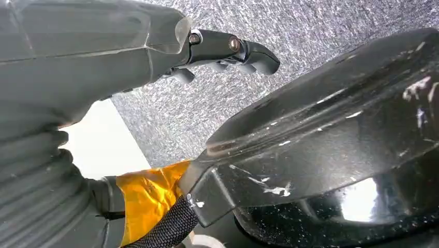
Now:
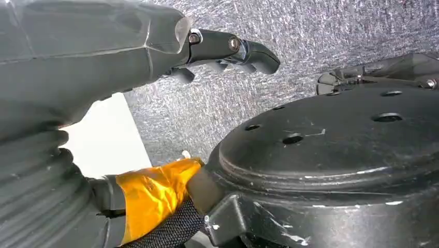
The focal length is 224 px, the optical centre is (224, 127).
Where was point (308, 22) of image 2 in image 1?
[293, 37]
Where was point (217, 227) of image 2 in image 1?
[202, 204]
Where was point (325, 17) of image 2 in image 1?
[308, 27]
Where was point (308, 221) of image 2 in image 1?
[282, 165]
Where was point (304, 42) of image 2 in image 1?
[295, 55]
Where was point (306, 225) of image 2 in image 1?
[281, 169]
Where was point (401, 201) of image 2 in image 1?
[360, 111]
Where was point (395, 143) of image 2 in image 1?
[352, 70]
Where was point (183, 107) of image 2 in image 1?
[196, 145]
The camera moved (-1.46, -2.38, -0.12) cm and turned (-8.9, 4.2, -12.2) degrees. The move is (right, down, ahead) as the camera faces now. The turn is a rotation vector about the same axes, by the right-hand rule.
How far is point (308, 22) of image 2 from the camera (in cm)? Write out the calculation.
In image 1: (293, 37)
Lens distortion: small
Corrected for the turn = (293, 37) rotated by (8.9, -4.2, 12.2) degrees = (302, 13)
Parallax in y = 13 - 22 = -9 px, too small to triangulate
Depth by eye ~ 58.9 cm
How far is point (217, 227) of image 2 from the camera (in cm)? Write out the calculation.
In image 1: (202, 204)
Lens distortion: small
Corrected for the turn = (202, 204) rotated by (8.9, -4.2, 12.2) degrees = (175, 160)
Parallax in y = 160 - 227 = -67 px
Pixels from centre = 160 - 127 = 33 px
Depth = (focal length * move down - pixels from centre * move ahead) / parallax = (224 * (-2.38) - 33 * (-0.12)) / (-67) = (-533.12 - (-3.96)) / (-67) = -529.16 / (-67) = 7.9 cm
